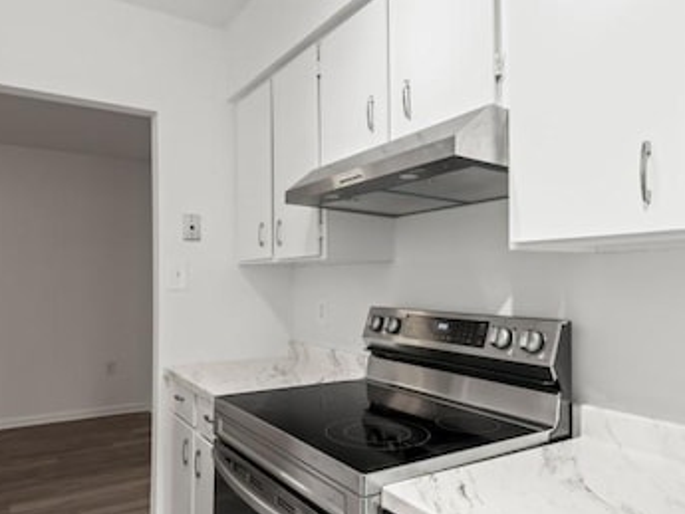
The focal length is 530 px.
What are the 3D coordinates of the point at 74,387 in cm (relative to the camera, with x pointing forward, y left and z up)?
(479, 250, -123)

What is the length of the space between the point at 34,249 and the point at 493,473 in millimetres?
4814

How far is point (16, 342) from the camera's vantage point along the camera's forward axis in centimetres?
460

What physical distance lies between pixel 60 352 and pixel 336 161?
4.13 meters

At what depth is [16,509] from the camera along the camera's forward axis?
112 inches

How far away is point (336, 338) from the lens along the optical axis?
7.60ft

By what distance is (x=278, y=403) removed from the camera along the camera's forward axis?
5.17ft

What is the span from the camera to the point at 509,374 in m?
1.40

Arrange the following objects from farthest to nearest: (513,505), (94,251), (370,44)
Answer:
(94,251) → (370,44) → (513,505)

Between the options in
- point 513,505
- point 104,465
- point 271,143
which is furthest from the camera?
point 104,465

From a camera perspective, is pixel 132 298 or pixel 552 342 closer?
pixel 552 342

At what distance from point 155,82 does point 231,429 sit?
1663 millimetres

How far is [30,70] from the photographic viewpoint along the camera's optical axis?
2147 mm

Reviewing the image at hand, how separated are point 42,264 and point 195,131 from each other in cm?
310

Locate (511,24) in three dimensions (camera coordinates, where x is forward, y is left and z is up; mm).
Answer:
(1175, -366, 504)

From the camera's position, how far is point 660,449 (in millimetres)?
1145

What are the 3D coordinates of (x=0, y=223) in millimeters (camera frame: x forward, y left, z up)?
(4580, 3001, 287)

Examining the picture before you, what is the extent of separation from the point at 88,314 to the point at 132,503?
249 centimetres

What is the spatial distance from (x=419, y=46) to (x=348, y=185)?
16.2 inches

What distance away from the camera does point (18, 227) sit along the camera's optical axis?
4.65 meters

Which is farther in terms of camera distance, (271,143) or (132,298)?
(132,298)

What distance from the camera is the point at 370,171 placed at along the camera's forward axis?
1351 mm

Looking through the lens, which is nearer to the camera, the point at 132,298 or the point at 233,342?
the point at 233,342
